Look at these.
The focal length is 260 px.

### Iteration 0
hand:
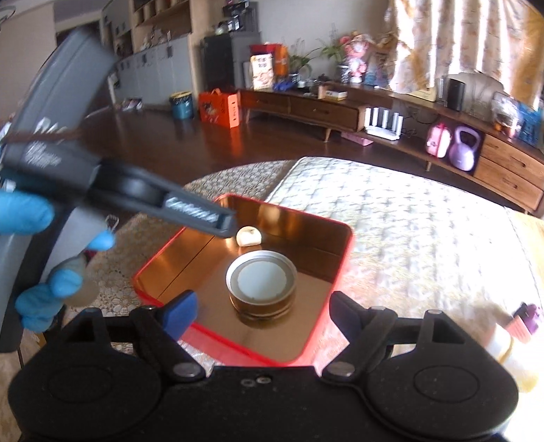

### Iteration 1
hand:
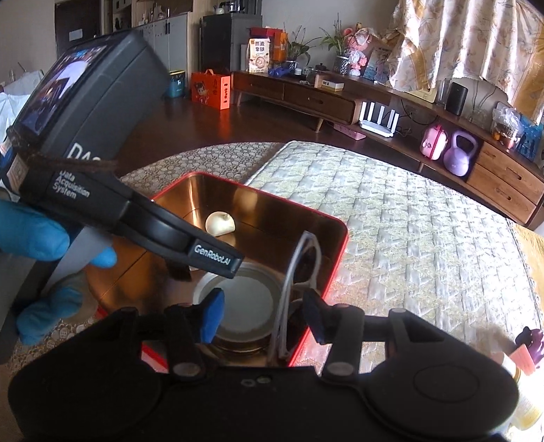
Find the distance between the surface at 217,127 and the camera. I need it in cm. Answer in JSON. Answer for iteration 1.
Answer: {"answer_cm": 183}

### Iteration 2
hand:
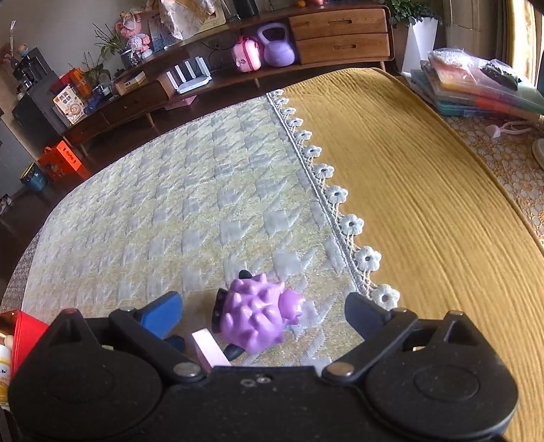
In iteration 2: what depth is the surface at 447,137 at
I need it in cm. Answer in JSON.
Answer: {"answer_cm": 24}
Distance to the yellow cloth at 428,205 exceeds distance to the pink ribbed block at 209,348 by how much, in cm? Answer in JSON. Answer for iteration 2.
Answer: {"answer_cm": 6}
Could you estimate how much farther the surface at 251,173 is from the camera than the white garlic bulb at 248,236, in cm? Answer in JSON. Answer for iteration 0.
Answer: {"answer_cm": 21}
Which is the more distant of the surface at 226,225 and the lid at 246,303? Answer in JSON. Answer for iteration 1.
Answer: {"answer": "surface at 226,225"}
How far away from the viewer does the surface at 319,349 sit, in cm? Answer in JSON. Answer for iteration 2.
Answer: {"answer_cm": 16}
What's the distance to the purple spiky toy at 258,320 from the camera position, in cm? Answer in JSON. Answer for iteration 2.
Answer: {"answer_cm": 14}
